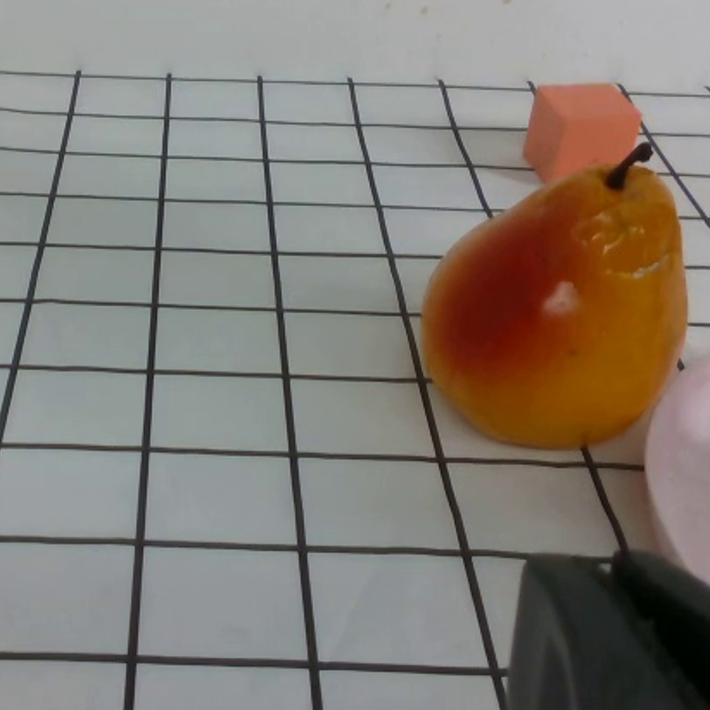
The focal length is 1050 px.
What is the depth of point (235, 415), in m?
0.417
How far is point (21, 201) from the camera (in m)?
0.531
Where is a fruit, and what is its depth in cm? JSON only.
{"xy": [555, 325], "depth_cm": 35.9}
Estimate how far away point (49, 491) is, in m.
0.381
